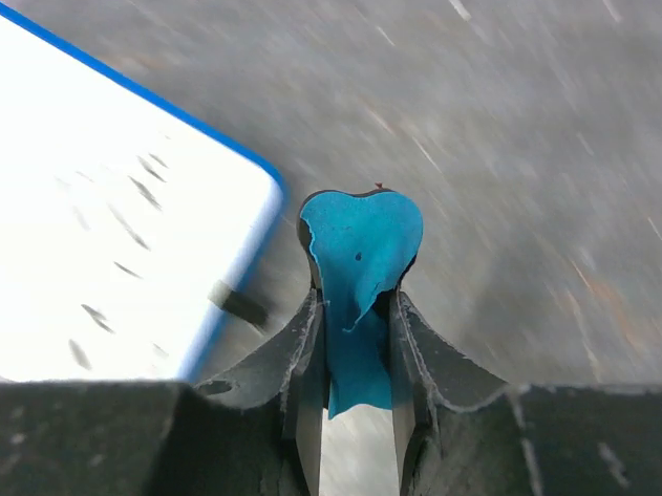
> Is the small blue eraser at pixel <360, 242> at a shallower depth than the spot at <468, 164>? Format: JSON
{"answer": true}
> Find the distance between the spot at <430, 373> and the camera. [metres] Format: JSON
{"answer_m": 0.080}
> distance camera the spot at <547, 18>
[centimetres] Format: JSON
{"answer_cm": 28.8}
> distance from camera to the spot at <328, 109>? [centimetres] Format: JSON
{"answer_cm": 32.5}
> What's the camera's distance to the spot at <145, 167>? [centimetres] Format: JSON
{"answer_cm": 26.3}
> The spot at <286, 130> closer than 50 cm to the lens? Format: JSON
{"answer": true}
